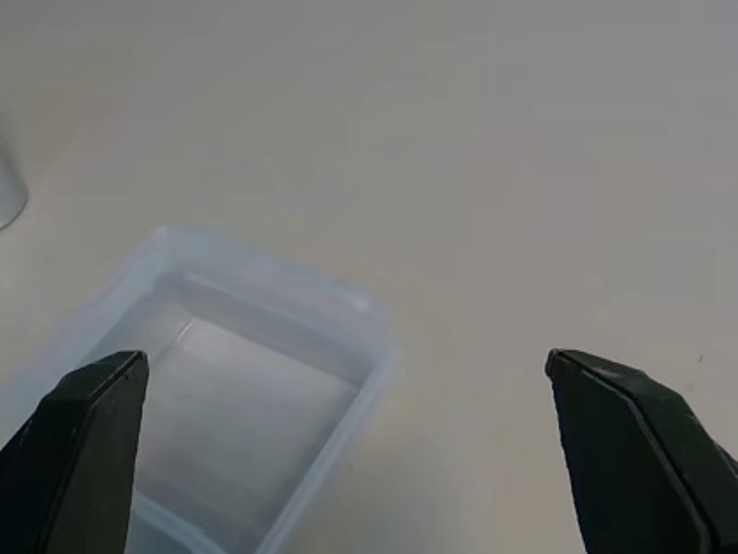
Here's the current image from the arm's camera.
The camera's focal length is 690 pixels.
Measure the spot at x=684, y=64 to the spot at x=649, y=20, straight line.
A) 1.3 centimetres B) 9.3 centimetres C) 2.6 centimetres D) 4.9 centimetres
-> D) 4.9 centimetres
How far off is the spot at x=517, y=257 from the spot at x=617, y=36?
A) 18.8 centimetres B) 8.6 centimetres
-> A) 18.8 centimetres
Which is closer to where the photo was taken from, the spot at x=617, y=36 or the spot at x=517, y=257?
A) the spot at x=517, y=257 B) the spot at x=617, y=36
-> A) the spot at x=517, y=257
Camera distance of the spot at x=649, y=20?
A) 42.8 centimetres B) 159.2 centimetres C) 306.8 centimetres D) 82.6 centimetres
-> A) 42.8 centimetres
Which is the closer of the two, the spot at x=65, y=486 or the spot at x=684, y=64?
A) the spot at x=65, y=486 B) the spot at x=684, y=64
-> A) the spot at x=65, y=486
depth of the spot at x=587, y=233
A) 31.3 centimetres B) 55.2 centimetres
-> A) 31.3 centimetres
